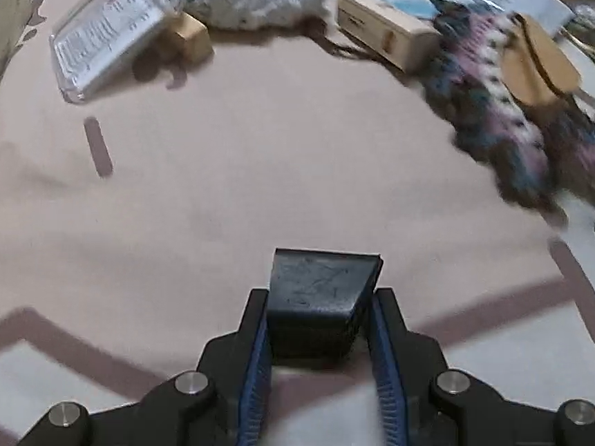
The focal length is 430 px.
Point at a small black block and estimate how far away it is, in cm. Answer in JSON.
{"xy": [323, 299], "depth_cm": 10.5}
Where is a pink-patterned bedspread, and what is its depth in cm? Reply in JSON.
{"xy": [253, 165], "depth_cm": 15.3}
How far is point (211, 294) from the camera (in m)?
0.123
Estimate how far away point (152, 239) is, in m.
0.133
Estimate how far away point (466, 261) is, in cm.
13.2
